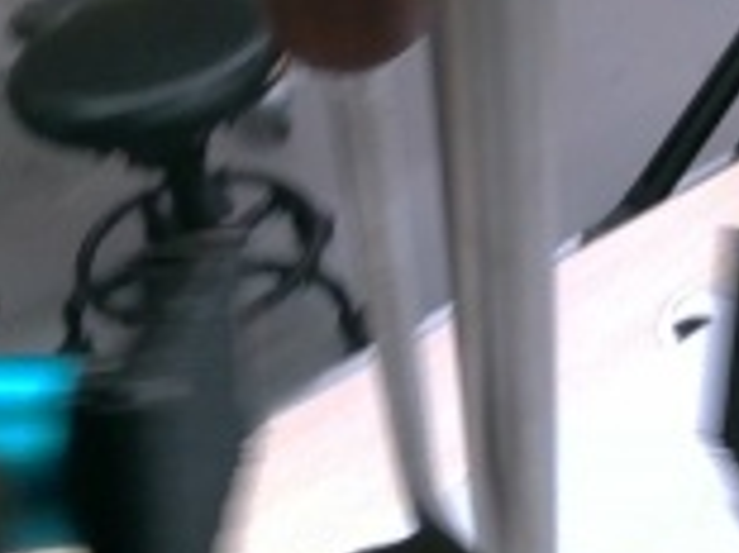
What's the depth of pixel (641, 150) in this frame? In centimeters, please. 170
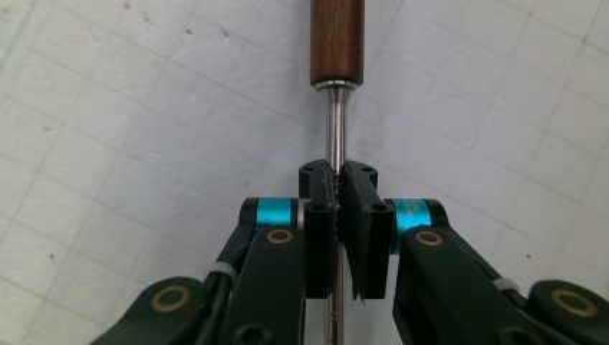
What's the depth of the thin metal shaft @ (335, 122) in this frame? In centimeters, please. 10
